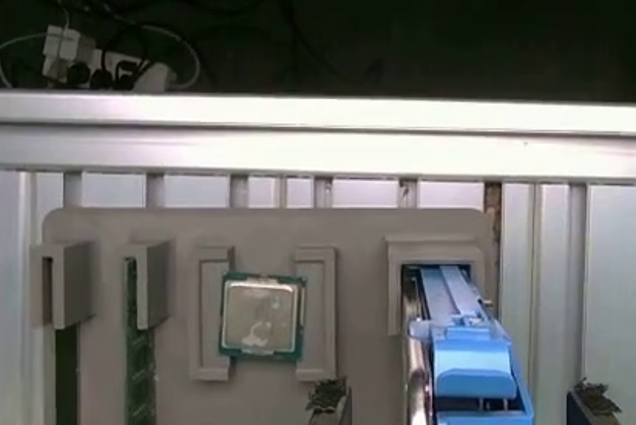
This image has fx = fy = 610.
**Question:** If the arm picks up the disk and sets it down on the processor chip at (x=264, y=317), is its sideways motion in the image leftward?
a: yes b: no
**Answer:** a: yes

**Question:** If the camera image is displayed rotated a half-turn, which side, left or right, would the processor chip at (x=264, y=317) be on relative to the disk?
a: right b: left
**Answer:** a: right

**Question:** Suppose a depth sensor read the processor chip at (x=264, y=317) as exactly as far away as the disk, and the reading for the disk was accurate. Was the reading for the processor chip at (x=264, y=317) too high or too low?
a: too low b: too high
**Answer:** a: too low

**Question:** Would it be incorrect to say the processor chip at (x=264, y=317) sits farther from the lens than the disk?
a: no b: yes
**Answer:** a: no

